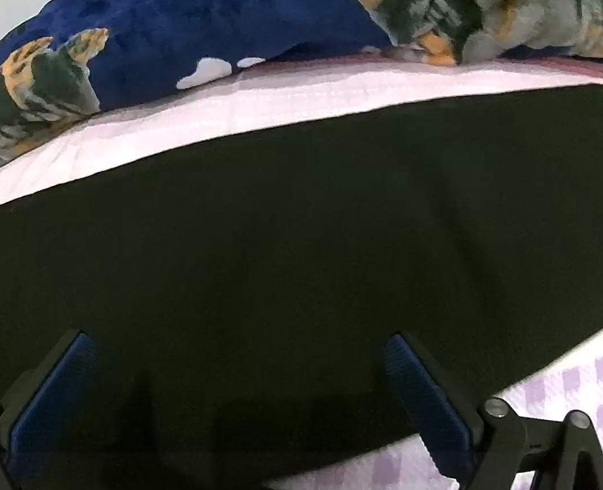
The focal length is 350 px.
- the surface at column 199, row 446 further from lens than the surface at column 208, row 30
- No
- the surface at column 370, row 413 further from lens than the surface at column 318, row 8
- No
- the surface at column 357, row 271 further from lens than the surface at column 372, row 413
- Yes
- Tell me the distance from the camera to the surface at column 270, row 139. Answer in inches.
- 9in
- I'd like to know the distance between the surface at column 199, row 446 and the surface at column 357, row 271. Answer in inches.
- 5in
